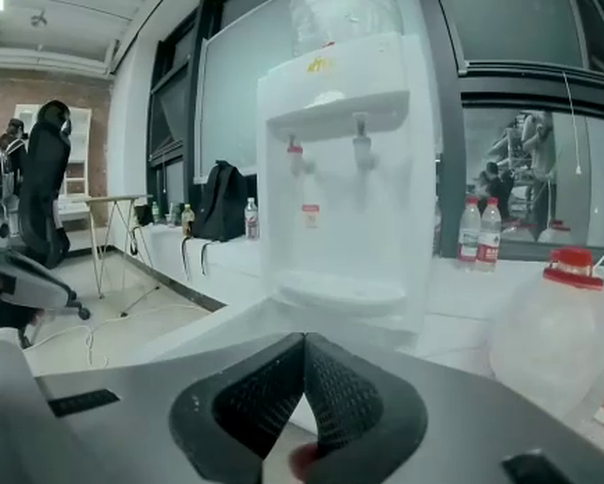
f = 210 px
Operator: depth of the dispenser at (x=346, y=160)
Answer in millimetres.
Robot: Roughly 321mm from the viewpoint.
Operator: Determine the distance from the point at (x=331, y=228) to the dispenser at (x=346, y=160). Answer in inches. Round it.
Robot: I'd say 5in.
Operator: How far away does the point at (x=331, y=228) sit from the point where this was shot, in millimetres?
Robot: The depth is 356mm.
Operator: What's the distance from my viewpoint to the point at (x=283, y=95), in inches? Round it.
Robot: 12in from the camera.
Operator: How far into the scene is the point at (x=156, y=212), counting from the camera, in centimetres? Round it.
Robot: Roughly 191cm.
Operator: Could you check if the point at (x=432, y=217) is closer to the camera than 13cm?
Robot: No.
